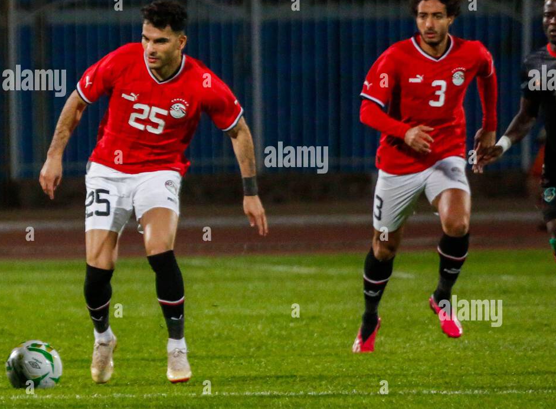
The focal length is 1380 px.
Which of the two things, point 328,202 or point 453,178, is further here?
point 328,202

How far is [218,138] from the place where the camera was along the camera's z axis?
21.0 m

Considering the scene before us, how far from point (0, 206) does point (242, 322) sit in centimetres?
1169

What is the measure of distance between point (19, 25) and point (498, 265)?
9.64 meters

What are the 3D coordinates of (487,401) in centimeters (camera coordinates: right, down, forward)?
(103, 96, 674)

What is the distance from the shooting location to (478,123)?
2045 cm

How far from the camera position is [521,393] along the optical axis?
22.8 ft

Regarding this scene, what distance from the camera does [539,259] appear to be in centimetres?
1437

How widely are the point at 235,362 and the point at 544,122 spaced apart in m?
2.61

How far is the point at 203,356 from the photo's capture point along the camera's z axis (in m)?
8.52

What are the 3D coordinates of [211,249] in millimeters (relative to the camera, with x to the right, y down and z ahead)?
(-791, 535, 16443)

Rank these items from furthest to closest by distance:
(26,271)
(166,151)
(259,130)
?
(259,130) > (26,271) > (166,151)

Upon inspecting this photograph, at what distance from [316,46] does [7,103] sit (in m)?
4.77

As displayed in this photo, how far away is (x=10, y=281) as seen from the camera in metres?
13.3

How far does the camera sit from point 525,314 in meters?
10.2

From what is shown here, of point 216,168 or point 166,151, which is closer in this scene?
point 166,151

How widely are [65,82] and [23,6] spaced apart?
1486 mm

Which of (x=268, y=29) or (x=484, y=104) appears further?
(x=268, y=29)

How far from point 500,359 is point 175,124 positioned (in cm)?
238

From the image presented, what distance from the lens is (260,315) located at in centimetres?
1051

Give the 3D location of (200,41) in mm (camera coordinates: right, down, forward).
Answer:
(-1154, -2440, 20626)

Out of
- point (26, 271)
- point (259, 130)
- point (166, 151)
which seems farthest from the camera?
point (259, 130)

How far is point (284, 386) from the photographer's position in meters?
7.27
